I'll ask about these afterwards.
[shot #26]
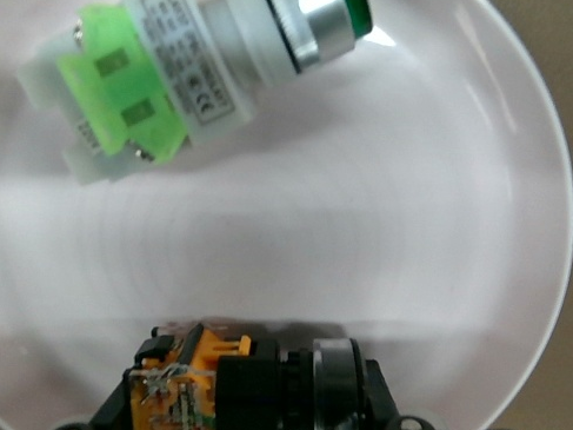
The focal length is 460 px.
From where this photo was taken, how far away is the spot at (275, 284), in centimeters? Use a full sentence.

The spot at (275, 284) appears at a camera distance of 14.6 centimeters.

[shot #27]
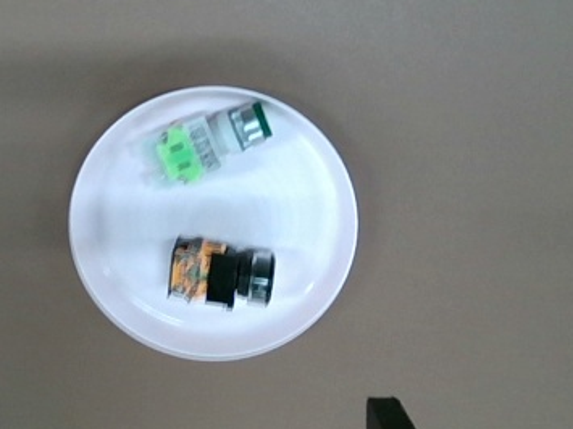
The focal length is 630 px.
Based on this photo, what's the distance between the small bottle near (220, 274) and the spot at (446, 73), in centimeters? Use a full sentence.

The real-world distance between the small bottle near (220, 274) and the spot at (446, 73) is approximately 18.9 centimeters.

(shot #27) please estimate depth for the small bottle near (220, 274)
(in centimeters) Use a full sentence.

From where the picture was taken, the small bottle near (220, 274) is about 39.7 centimeters away.

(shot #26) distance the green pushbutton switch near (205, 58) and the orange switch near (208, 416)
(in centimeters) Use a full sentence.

The 3D distance between the green pushbutton switch near (205, 58) and the orange switch near (208, 416) comes to 9.2 centimeters.

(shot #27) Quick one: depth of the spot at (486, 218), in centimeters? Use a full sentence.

The picture puts the spot at (486, 218) at a depth of 42.8 centimeters.

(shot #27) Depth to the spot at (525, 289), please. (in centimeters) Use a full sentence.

The z-distance from the camera to the spot at (525, 289) is 44.7 centimeters.

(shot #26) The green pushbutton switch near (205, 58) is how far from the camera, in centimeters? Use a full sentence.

Looking through the camera, the green pushbutton switch near (205, 58) is about 9.8 centimeters away.

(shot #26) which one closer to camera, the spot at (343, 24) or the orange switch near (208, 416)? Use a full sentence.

Looking at the spot at (343, 24) and the orange switch near (208, 416), what sits nearer the lens is the spot at (343, 24).

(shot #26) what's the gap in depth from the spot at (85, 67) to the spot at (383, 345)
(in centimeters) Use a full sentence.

The spot at (383, 345) sits deeper in the scene than the spot at (85, 67), by 5.2 centimeters.

